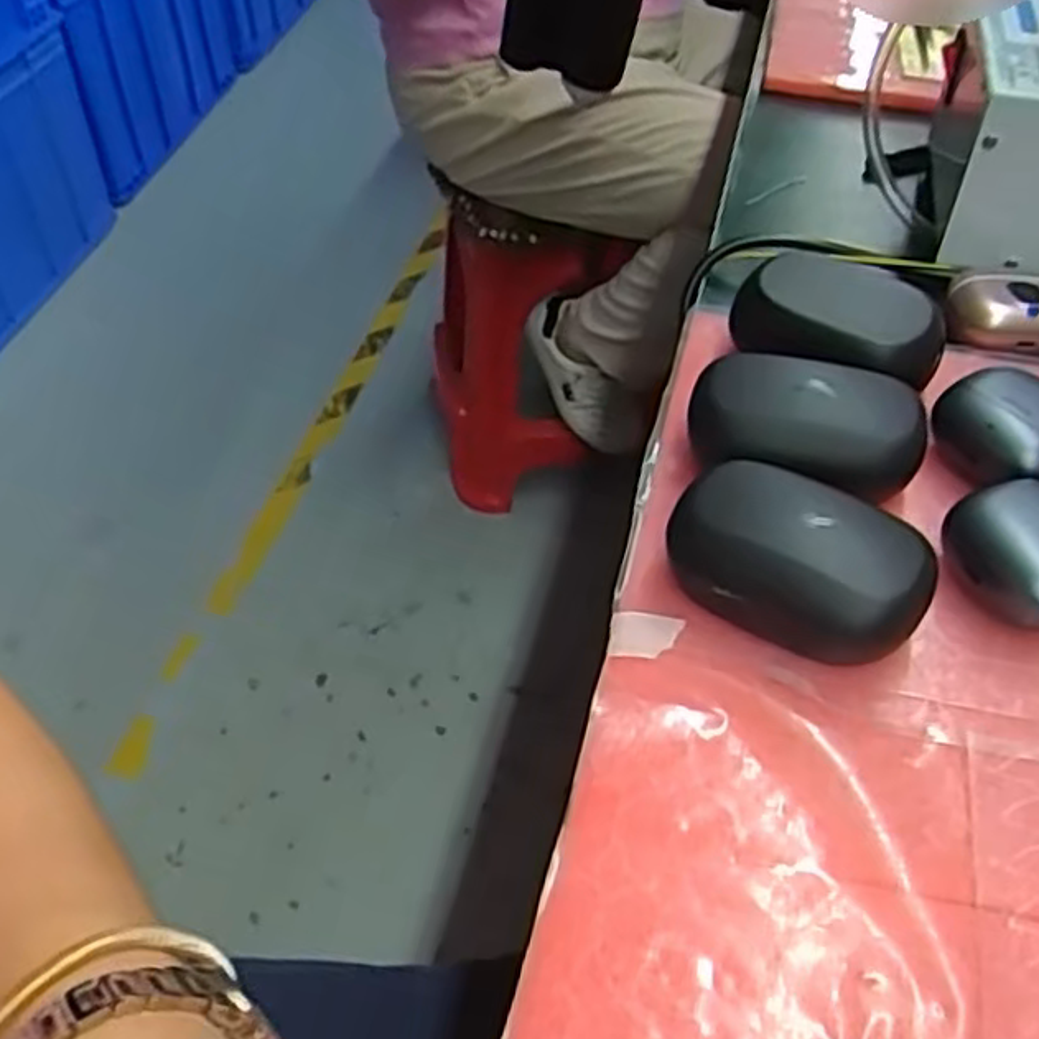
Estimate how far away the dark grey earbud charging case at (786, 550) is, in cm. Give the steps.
Edges: (674, 510), (923, 618)
Real span ~ 9.1 cm
Span in the image = sqrt((923 - 674)**2 + (618 - 510)**2) = 271 px
Focal length ~ 1000 px
Distance from the camera = focal length * real span / span in the image = 1000 * 9.1 / 271 = 33.6 cm
